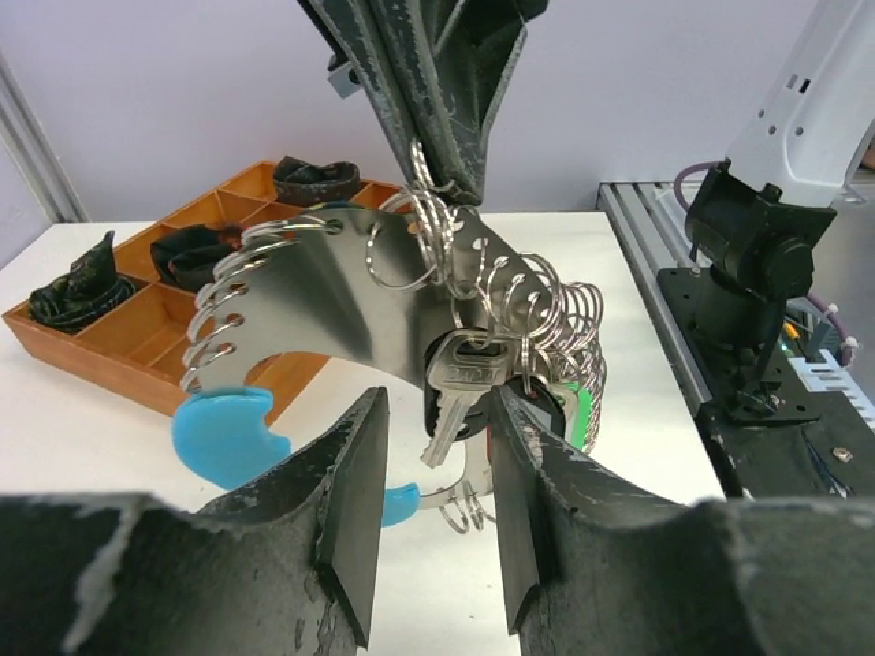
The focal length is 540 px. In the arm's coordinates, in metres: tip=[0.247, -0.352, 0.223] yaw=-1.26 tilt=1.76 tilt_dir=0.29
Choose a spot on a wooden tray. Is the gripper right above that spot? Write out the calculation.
Wooden tray: at (138, 349)
Where the gripper would land: (437, 395)
Offset right in the image ≈ -0.291 m
Offset up in the image ≈ 0.259 m
Image right, in the arm's axes = (cos(yaw), sin(yaw)) = (cos(-1.26), sin(-1.26)) = (0.306, -0.952)
Image up, in the arm's axes = (-sin(yaw), cos(yaw)) = (0.952, 0.306)
Move = offset right · image right + offset up · image up = -0.291 · (0.306, -0.952) + 0.259 · (0.952, 0.306) = (0.158, 0.356) m
Target = tip + move = (0.247, -0.352) + (0.158, 0.356) = (0.405, 0.004) m
Length of the move = √(0.158² + 0.356²) = 0.389 m
Lined up (within 0.02 m)? 0.389 ≥ 0.02, so no
